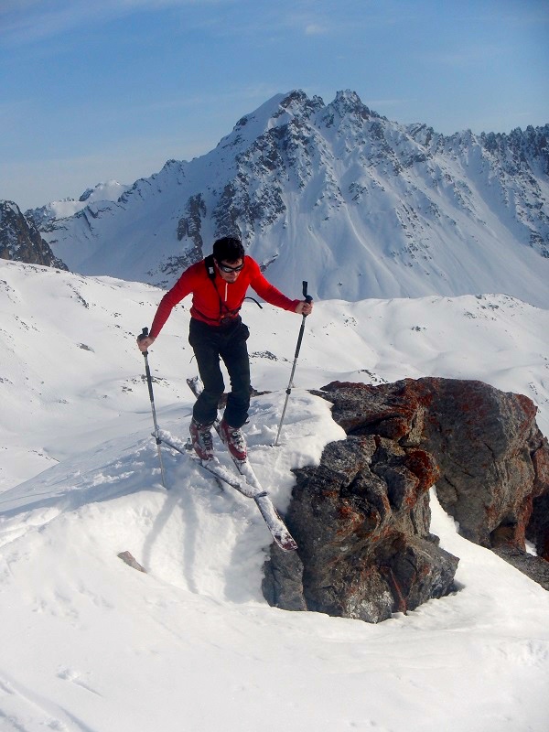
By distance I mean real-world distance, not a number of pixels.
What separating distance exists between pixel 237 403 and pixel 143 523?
197 centimetres

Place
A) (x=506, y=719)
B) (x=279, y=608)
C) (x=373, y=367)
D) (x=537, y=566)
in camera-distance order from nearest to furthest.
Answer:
(x=506, y=719)
(x=279, y=608)
(x=537, y=566)
(x=373, y=367)

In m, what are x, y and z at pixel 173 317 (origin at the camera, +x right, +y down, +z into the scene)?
(-9.75, -4.63, 59.56)

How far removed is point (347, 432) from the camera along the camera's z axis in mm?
9773

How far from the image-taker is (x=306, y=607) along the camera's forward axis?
7.51 metres

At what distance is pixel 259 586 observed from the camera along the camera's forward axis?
7.28m

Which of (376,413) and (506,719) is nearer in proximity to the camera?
(506,719)

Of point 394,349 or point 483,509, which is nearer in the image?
point 483,509

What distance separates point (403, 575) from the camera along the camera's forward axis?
839 centimetres

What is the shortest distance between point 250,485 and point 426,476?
2.92 meters

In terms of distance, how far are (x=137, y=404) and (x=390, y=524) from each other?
2861 cm

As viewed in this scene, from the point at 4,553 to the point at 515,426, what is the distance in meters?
9.77

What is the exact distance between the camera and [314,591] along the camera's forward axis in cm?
766

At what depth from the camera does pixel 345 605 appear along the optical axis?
7.70 m

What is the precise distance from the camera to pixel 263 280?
8.14m

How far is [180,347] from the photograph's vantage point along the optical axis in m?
51.9

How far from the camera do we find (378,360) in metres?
74.4

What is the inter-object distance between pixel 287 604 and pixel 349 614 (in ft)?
2.91

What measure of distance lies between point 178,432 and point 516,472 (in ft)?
23.1

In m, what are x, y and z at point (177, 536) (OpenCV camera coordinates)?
(-1.14, 2.02, 7.30)

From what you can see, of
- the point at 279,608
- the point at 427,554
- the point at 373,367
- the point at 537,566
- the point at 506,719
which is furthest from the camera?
the point at 373,367

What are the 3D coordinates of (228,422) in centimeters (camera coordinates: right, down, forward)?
(-62, 75, 828)

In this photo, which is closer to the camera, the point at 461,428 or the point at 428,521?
the point at 428,521
